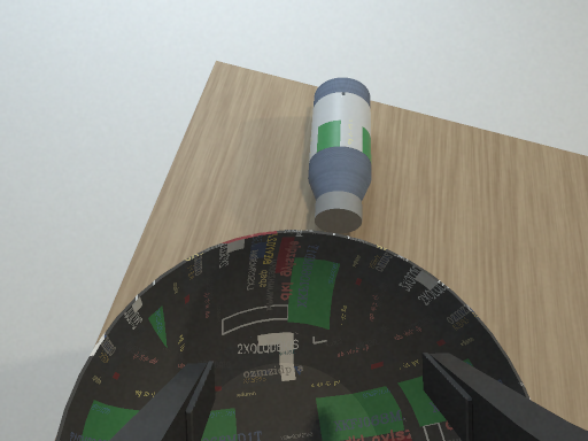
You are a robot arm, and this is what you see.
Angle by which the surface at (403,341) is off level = 62°
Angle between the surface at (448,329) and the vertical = 6°
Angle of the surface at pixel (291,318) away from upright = 40°
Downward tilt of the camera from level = 58°
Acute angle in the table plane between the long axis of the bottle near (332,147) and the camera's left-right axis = 86°
